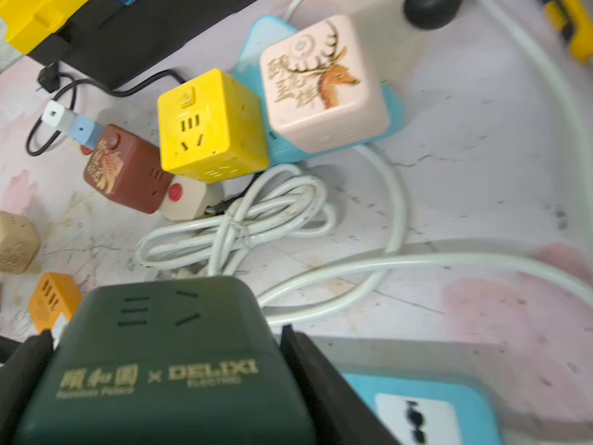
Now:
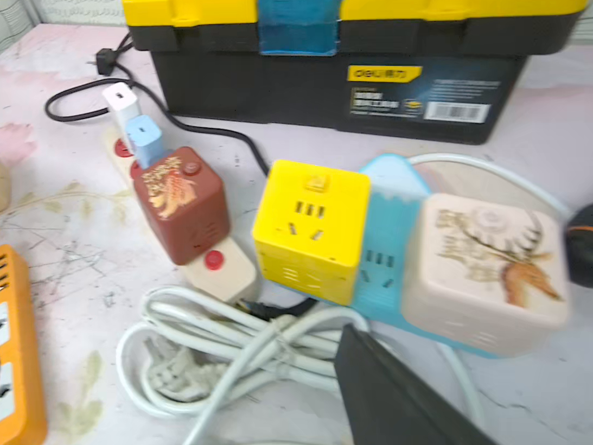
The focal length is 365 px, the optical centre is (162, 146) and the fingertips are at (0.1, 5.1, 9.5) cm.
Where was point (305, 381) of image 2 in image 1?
[266, 239]
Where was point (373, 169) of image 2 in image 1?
[251, 41]
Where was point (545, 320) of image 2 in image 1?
[353, 105]
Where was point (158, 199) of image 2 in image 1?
[101, 181]
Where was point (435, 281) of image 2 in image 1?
[279, 124]
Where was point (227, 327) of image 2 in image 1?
[202, 235]
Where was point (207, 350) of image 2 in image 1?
[195, 260]
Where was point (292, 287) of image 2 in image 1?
[229, 177]
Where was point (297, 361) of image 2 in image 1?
[251, 229]
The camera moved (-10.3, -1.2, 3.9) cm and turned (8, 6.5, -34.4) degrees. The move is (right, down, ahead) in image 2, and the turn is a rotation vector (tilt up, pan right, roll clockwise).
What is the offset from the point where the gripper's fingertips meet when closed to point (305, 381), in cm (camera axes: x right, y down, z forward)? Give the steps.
In image 1: (266, 239)
Lens distortion: small
Without the rotation = (266, 239) rotated by (-8, -6.5, 34.4) degrees = (141, 324)
Shift in x = 141 − 305 = -164 px
Pixels from centre = 141 − 162 = -21 px
Depth = (focal length × move right − pixels from centre × move ahead) / shift = (365 × (-10.3) − (-21) × 3.9) / (-164) = (-3759.5 − (-81.9)) / (-164) = -3677.6 / (-164) = 22.4 cm
Right of the camera ≈ 8.8 cm
Down from the camera ≈ 13.5 cm
Offset = (right, down, depth) − fingertips = (8.8, 13.5, 22.4) − (0.1, 5.1, 9.5) = (8.7, 8.4, 12.9) cm
Is that point where the fingertips would close? no
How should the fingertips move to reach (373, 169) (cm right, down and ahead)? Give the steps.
In image 1: (251, 41)
Lens distortion: small
Without the rotation = (251, 41) rotated by (-8, -6.5, 34.4) degrees = (236, 147)
Shift in x = 236 − 373 = -137 px
Pixels from centre = 236 − 162 = 74 px
Depth = (focal length × move right − pixels from centre × move ahead) / shift = (365 × (-10.3) − 74 × 3.9) / (-137) = (-3759.5 − 288.6) / (-137) = -4048.1 / (-137) = 29.5 cm
Right of the camera = (x − centre x) × depth / focal length = (373 − 162) × 29.5 / 365 = 17.1 cm
Down from the camera = (y − centre y) × depth / focal length = (169 − 146) × 29.5 / 365 = 1.9 cm
Offset = (right, down, depth) − fingertips = (17.1, 1.9, 29.5) − (0.1, 5.1, 9.5) = (17.0, -3.2, 20.0) cm
Is that point where the fingertips would close? no
